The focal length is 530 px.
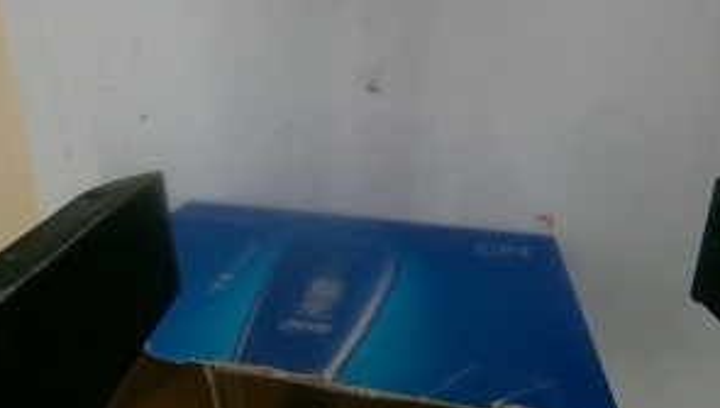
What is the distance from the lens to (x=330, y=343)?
220 millimetres

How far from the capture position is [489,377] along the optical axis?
0.20m

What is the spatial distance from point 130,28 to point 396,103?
0.575 ft

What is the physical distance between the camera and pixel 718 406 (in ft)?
1.17

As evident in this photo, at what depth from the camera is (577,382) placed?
20.3 centimetres

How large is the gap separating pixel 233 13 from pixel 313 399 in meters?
0.24

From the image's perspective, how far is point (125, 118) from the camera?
357mm

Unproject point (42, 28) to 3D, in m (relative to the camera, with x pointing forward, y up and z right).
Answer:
(0.344, 0.114, -0.206)

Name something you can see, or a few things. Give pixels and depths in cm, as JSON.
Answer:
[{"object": "open carton", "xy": [401, 304], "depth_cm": 25.1}]

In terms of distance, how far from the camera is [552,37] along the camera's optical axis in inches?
11.43

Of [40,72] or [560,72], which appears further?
[40,72]

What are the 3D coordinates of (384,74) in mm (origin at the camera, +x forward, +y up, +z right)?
(315, 78, 15)

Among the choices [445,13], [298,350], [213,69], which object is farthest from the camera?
[213,69]

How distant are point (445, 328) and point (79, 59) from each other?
290 mm

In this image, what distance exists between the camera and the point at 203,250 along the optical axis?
0.30 metres

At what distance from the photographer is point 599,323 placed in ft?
1.14

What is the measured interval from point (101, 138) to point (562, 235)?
31.4cm

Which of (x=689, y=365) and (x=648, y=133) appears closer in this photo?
(x=648, y=133)
